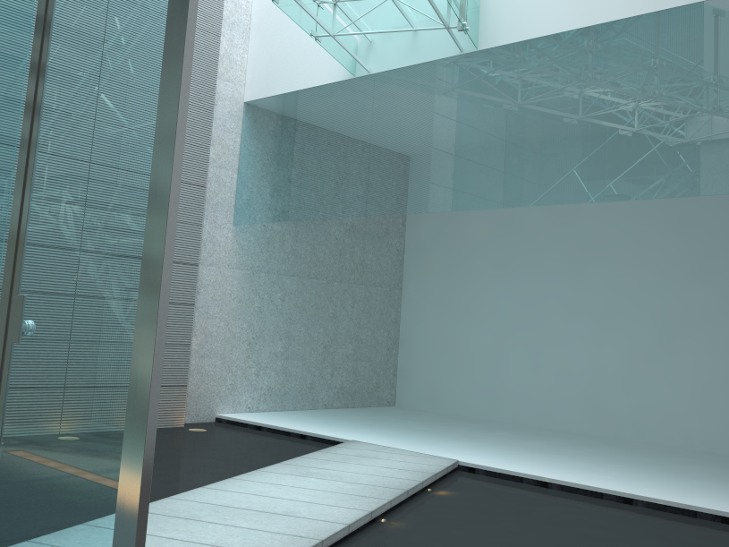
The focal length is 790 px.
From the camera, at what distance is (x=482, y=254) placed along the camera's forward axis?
7760 millimetres

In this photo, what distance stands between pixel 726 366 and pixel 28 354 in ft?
17.6

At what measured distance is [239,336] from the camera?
268 inches

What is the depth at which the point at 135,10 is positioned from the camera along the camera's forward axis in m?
2.16

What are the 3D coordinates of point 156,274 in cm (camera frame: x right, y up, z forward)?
(-51, 0, 194)

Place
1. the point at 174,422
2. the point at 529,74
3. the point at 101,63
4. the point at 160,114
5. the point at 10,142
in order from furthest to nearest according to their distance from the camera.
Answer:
the point at 174,422, the point at 529,74, the point at 10,142, the point at 101,63, the point at 160,114

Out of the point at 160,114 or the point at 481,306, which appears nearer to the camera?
the point at 160,114

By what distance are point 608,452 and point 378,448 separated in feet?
5.75

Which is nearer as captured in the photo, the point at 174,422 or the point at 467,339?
the point at 174,422

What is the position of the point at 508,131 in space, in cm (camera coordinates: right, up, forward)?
(91, 90, 496)

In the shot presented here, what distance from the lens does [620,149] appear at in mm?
4442

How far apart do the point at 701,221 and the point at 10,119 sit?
5.40m

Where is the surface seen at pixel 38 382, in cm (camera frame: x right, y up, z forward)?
(-93, -31, 229)

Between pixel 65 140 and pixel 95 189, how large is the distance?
261 millimetres

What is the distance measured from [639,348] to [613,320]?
1.08 ft

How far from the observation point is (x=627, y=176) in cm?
440

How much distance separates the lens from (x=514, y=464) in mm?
4981

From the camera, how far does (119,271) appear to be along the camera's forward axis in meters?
2.07

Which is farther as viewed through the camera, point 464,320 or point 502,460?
point 464,320

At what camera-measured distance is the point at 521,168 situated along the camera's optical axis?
4869 millimetres

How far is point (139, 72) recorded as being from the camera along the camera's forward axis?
2110mm

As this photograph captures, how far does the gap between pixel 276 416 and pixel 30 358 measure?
14.8 ft

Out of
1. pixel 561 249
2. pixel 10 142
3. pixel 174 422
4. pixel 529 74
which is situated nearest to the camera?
pixel 10 142
